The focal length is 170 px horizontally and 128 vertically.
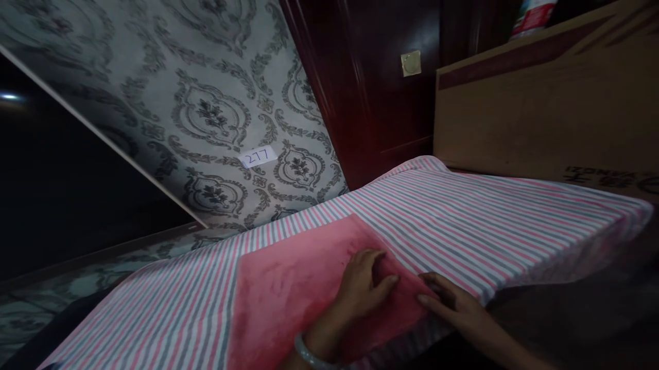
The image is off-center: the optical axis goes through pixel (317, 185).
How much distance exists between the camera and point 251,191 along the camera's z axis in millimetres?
673

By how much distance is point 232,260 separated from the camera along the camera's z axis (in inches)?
21.81

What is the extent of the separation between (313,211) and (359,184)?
12.03 inches

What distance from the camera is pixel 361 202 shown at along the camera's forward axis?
673 millimetres

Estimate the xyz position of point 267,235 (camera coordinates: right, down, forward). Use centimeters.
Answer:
(-18.8, 25.2, 62.7)

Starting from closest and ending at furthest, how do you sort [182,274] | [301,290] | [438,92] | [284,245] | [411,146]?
[301,290]
[284,245]
[182,274]
[438,92]
[411,146]

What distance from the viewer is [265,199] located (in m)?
0.71

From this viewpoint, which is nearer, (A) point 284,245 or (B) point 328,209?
(A) point 284,245

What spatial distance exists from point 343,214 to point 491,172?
2.009 ft

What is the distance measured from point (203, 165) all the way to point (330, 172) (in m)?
0.49

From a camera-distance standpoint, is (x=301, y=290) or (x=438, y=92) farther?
(x=438, y=92)

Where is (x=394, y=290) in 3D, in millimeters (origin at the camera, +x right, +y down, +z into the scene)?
(127, 227, 273)

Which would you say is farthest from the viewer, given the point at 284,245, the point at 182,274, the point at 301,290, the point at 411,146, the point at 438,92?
the point at 411,146

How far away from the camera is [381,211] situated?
1.906ft

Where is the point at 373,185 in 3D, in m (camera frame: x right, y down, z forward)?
(0.264, 0.005, 0.779)

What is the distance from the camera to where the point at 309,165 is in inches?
27.55

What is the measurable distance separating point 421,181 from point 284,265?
66.1 centimetres

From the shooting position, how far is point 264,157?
62.4 cm

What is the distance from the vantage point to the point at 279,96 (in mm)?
555

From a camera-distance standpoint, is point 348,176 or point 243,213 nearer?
point 243,213

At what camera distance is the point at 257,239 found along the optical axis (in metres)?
0.63

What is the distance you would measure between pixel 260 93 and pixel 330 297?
72.9 cm

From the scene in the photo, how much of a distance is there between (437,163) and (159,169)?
3.776 ft
